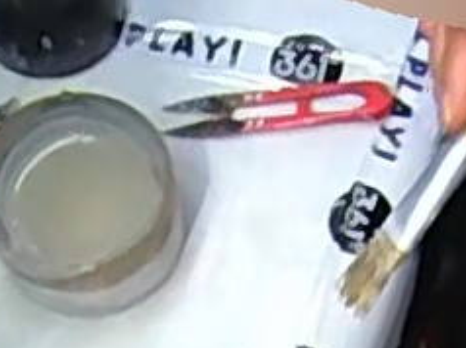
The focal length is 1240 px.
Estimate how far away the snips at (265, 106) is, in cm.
58.1
